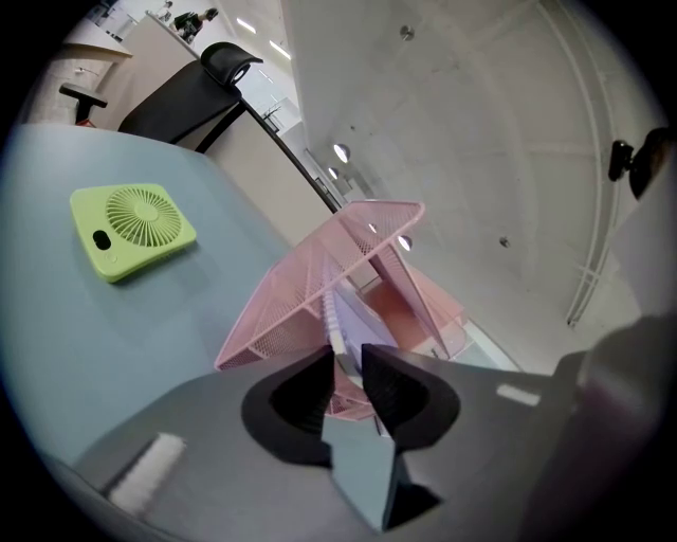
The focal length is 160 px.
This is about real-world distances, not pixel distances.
distance point (394, 324) and point (198, 339)
Tell me briefly. roughly 34.8cm
I want to know how far point (439, 321) is from point (462, 270). Tell me briefly. Best guess: 442.3cm.
how far away is point (427, 236) from point (230, 232)
Tell me briefly. Roughly 552.8cm.
Does point (462, 270) or point (439, 321) sit farther from the camera? Tell me briefly. The farther one is point (462, 270).
How far does point (394, 324) lie from the point of view of this shot? Tell me briefly. Point (394, 324) sits about 33.0cm away.
Point (427, 236) is how far from the camera? Tell me briefly. Close to 480.0cm.
For my depth test, please say which of point (478, 270) and point (230, 232) is the farther object. Tell me briefly. Point (478, 270) is further.
